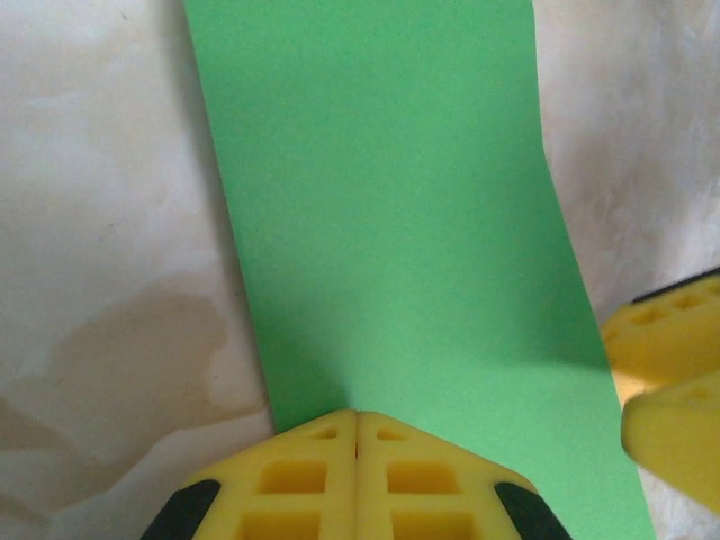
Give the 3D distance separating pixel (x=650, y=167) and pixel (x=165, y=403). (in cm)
19.2 cm.
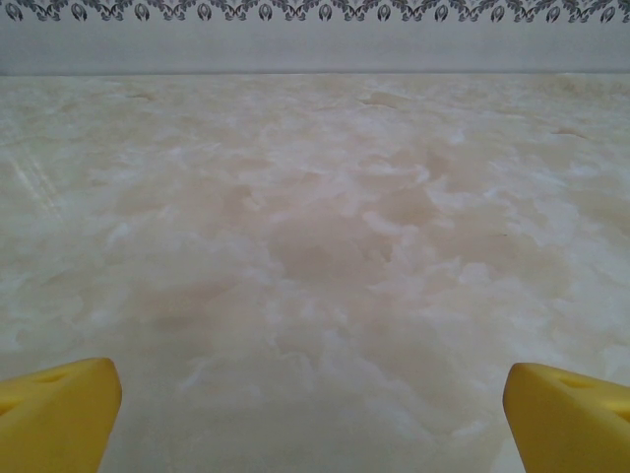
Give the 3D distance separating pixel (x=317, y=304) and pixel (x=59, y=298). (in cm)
13.3 cm.
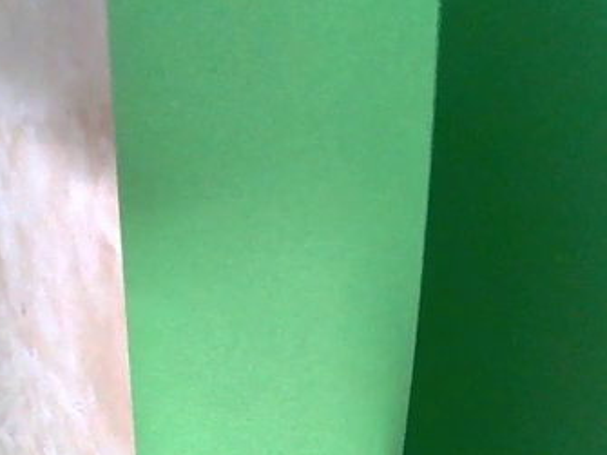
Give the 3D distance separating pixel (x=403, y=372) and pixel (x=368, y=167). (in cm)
3.3 cm.
